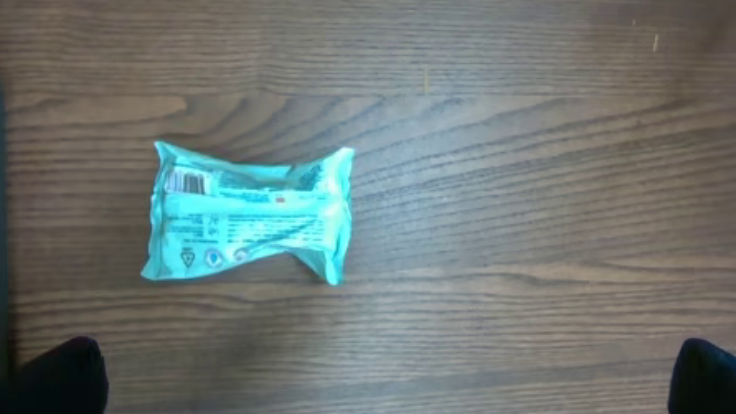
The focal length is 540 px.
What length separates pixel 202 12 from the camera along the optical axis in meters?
0.35

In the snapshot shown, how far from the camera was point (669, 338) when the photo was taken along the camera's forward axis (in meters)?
0.39

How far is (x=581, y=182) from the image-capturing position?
385 millimetres

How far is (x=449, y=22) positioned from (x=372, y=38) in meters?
0.06

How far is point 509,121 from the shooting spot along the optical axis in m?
0.38

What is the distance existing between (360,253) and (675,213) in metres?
0.24

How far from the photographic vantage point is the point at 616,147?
0.39 metres

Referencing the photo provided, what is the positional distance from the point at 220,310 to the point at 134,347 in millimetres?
56

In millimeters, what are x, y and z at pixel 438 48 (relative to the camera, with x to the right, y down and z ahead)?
(50, -112, 374)

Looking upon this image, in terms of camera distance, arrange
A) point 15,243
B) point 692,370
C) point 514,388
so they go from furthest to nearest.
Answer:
1. point 514,388
2. point 15,243
3. point 692,370

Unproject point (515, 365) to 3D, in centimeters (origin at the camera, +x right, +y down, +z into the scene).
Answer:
(10.3, 11.0, 37.5)

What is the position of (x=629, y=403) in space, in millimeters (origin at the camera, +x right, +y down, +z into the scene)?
(188, 141, 385)

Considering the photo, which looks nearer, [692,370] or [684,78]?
[692,370]

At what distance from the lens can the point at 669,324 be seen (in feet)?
1.28

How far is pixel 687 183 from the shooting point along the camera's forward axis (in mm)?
397

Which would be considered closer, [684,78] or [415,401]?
[415,401]

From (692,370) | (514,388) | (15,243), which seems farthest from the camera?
(514,388)

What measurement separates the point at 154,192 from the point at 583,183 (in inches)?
11.55

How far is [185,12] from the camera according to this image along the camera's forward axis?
13.84 inches

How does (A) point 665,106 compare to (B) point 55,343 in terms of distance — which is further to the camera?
(A) point 665,106

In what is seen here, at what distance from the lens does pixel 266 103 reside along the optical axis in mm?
357

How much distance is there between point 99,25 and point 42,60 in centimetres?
4.2

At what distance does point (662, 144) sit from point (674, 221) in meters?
0.06
